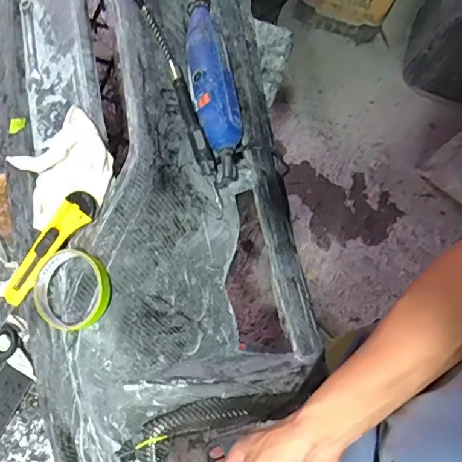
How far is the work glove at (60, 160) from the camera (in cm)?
52.7
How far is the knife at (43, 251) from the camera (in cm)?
51.0
